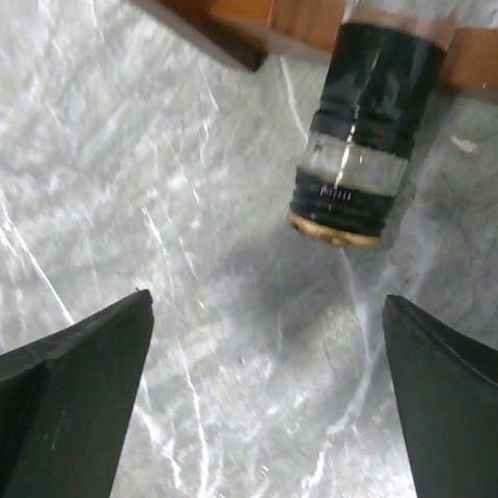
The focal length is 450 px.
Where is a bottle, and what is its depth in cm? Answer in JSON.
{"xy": [395, 31], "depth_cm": 11.1}
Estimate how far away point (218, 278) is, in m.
0.182
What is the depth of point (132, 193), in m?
0.194
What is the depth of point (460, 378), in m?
0.081
